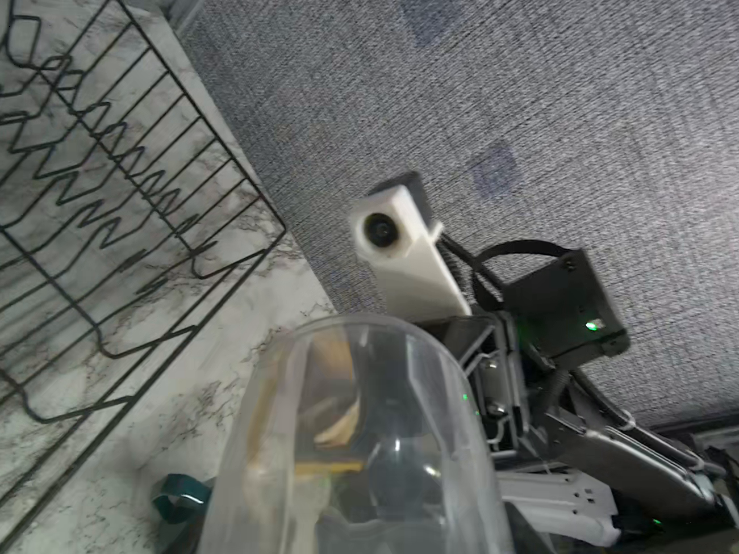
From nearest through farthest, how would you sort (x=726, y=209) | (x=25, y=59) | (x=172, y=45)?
(x=25, y=59), (x=726, y=209), (x=172, y=45)

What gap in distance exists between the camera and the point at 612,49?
53.9 cm

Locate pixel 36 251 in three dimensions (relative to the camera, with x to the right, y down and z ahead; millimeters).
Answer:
(-306, -21, 333)

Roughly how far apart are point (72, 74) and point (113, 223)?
184 millimetres

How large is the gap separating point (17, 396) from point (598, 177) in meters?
0.718

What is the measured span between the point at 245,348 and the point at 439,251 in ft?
1.169

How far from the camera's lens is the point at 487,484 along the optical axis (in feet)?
0.238

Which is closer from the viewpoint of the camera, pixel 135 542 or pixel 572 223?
pixel 135 542

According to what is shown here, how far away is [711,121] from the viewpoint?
0.532 metres

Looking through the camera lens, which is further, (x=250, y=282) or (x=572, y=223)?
(x=572, y=223)

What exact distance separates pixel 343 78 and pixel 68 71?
379mm

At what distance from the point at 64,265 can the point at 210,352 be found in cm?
16.9

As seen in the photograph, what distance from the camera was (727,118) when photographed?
0.527 metres

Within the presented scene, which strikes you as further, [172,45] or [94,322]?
[172,45]

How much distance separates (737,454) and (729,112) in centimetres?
48.7

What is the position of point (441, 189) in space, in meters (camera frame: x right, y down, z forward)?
(0.118, -0.133, 0.658)

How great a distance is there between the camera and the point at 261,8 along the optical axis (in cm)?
65.6

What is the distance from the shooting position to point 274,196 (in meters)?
0.758

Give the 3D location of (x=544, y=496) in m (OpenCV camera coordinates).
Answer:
(0.198, 0.236, 0.428)

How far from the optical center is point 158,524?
32.1cm

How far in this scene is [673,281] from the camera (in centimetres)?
59.9

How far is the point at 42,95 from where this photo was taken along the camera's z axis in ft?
1.329

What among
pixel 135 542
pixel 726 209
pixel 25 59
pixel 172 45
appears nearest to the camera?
pixel 135 542
